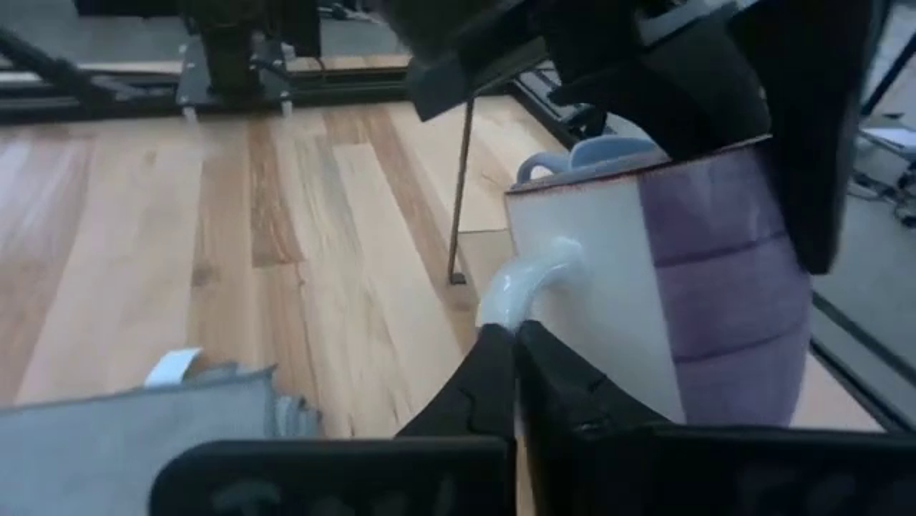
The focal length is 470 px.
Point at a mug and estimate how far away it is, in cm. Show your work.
Pixel: (656, 273)
Endpoints: (493, 281), (809, 281)
Size in pixels = 809 - 493 = 316 px
True size ≈ 8.5 cm
Depth = focal length × true size / size in pixels = 470 × 8.5 / 316 = 12.6 cm
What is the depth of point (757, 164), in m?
0.112
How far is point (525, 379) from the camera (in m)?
0.084
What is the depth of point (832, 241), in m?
0.116
